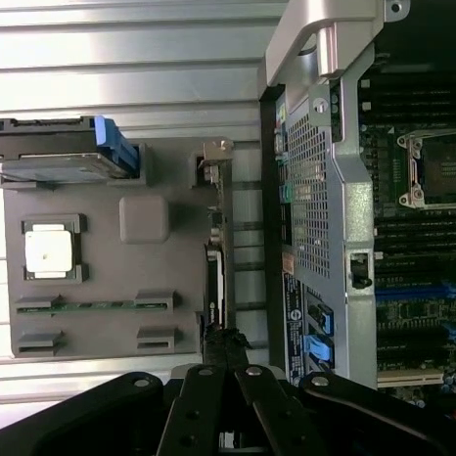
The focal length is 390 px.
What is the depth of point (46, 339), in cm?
35.4
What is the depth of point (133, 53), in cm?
37.2
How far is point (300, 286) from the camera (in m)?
0.37
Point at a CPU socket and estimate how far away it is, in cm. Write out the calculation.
Location: (449, 161)
Edges: (447, 131), (448, 208)
Size in the image = √((448 - 447)² + (208 - 131)²) = 77 px
Real size ≈ 7.3 cm
Depth = focal length · real size / size in the image = 390 · 7.3 / 77 = 37.0 cm
